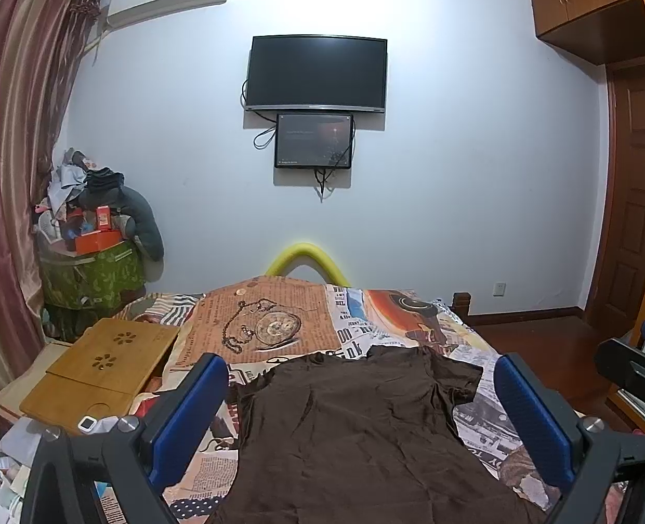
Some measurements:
depth offset the spot at pixel x=599, y=217 relative to the spot at pixel x=219, y=74 = 0.24 m
the spot at pixel x=223, y=192 depth from viewpoint = 1.66 m
closer to camera (the spot at pixel x=150, y=173 vs the spot at pixel x=266, y=472) = the spot at pixel x=266, y=472
